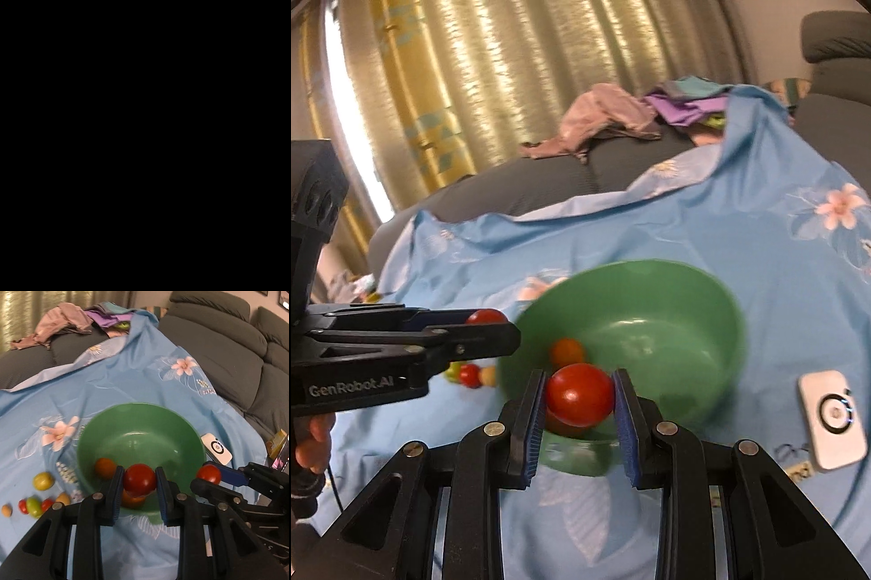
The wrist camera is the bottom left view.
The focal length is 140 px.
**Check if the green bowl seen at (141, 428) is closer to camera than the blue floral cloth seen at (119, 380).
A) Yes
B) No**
A)

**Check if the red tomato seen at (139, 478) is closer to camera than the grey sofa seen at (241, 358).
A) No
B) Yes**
B)

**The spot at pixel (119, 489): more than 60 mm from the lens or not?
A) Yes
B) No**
A)

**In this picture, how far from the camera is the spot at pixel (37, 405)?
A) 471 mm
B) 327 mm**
B)

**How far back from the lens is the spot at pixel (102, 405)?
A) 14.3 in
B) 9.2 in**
A)

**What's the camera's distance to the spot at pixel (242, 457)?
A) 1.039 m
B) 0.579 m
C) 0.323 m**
C)

